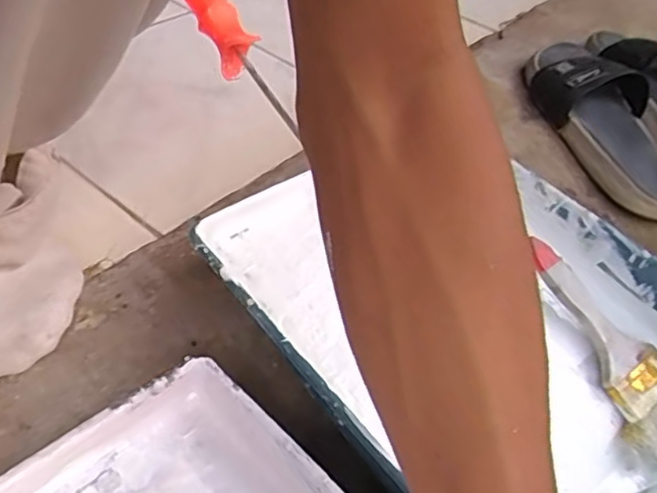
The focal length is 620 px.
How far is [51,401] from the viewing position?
36.6 cm

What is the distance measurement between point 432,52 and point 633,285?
0.35 m

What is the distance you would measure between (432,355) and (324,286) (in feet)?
0.68

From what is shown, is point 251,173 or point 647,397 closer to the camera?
point 647,397

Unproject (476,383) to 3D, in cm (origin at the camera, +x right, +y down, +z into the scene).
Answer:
(5.1, 4.7, 21.5)

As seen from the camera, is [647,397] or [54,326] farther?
[647,397]

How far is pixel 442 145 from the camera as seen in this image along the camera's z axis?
0.725ft

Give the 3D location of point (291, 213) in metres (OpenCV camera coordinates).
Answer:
(-0.027, -0.024, 0.450)

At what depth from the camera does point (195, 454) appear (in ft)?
1.15

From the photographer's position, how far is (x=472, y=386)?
0.21m

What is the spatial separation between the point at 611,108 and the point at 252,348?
20.38 inches

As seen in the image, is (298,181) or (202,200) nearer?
(298,181)

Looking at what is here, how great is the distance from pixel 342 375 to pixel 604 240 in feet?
0.80

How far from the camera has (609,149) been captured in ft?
2.16

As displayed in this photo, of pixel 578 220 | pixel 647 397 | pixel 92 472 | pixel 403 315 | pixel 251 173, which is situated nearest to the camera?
pixel 403 315

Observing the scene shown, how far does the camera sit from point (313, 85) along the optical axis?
0.24 m

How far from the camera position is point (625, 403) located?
44.3 cm

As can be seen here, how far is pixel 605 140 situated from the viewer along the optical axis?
0.66 m

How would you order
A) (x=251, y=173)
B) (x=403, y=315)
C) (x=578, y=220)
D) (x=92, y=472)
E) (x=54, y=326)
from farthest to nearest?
(x=251, y=173), (x=578, y=220), (x=54, y=326), (x=92, y=472), (x=403, y=315)

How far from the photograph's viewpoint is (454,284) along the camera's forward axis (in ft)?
0.71

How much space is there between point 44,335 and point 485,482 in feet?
0.94

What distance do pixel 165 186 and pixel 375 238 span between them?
14.30 inches

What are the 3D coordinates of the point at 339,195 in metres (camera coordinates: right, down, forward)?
(0.004, -0.020, 0.238)
